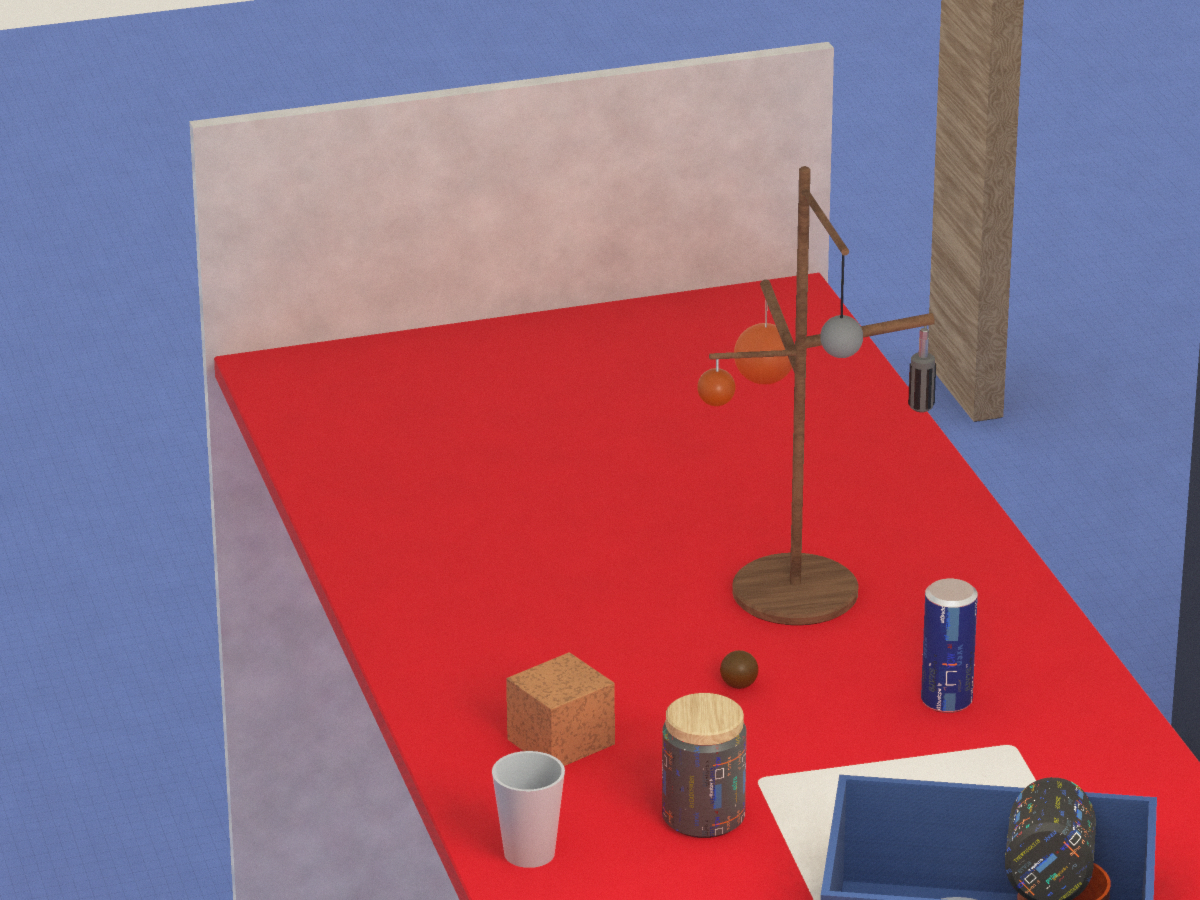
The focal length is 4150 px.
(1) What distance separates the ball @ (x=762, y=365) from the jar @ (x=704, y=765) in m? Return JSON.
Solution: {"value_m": 0.61}
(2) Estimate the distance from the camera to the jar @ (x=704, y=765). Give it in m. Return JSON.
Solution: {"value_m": 4.02}
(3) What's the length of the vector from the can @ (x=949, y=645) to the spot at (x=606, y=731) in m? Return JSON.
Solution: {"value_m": 0.36}
